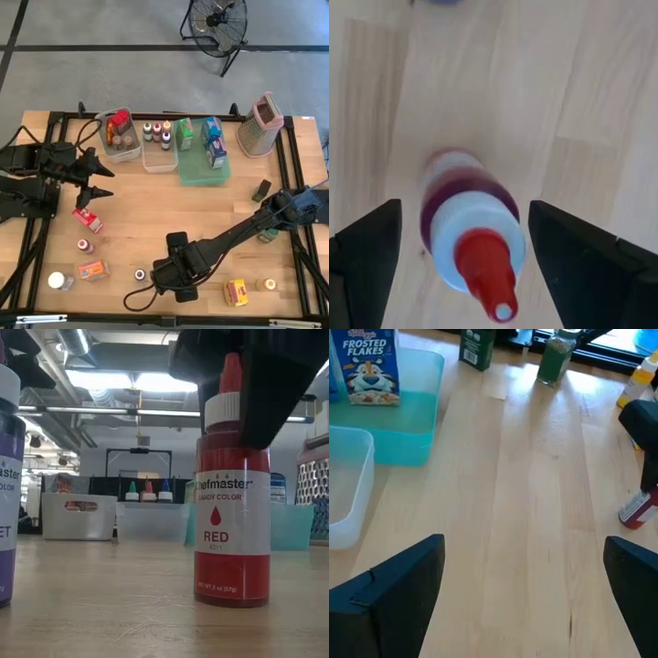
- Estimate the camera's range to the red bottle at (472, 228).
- around 3.2 in
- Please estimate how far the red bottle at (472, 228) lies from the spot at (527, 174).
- around 4.2 in
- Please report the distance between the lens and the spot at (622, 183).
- around 7.8 in
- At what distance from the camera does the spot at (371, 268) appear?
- around 2.7 in
